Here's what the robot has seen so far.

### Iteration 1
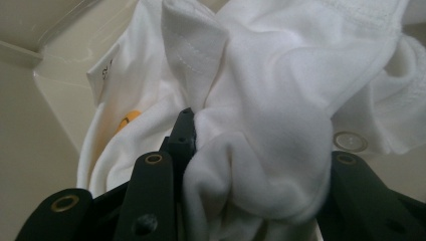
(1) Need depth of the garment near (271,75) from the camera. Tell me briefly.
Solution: 6.9 cm.
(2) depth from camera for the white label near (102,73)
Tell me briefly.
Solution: That's 11.8 cm.
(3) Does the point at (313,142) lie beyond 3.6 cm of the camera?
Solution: Yes.
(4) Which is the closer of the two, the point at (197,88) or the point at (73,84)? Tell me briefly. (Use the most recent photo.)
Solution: The point at (197,88) is in front.
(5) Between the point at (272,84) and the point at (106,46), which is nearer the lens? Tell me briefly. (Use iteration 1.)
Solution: It looks like the point at (272,84) is nearer.

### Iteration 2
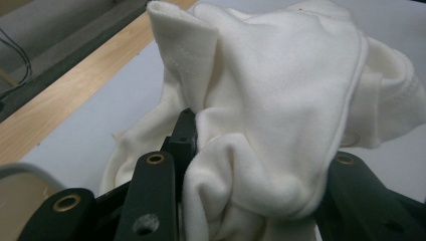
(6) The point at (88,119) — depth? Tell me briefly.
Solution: Looks like 31.3 cm.
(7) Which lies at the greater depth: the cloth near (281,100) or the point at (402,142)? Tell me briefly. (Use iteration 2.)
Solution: The point at (402,142) sits farther back.
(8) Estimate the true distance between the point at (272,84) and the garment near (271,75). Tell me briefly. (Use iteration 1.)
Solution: Roughly 0.3 cm.
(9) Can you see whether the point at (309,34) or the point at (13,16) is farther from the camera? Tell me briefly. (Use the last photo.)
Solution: That would be the point at (13,16).
